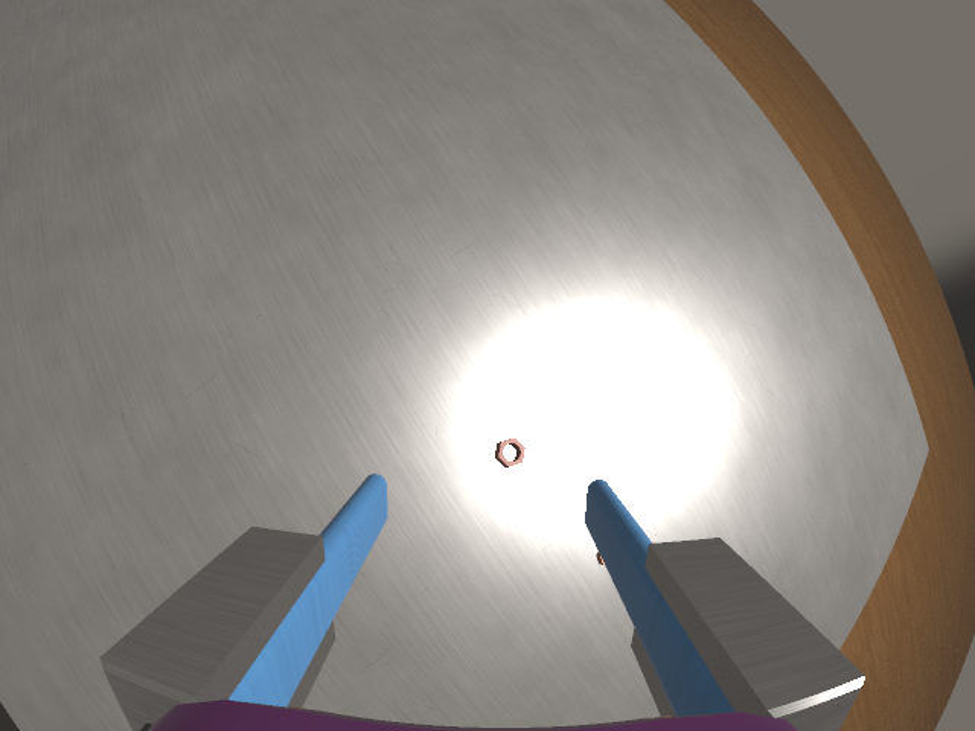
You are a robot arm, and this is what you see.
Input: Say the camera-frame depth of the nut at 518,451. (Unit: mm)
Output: 225mm.
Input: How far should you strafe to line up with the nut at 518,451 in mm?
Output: 15mm to the right.
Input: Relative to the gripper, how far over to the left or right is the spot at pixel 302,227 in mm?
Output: 96mm to the left.
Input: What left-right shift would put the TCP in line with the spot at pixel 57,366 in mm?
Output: 216mm to the left.
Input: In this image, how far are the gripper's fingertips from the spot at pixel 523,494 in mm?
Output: 73mm.
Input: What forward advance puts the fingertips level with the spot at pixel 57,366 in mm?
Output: 9mm.
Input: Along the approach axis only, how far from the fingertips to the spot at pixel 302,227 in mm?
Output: 73mm.
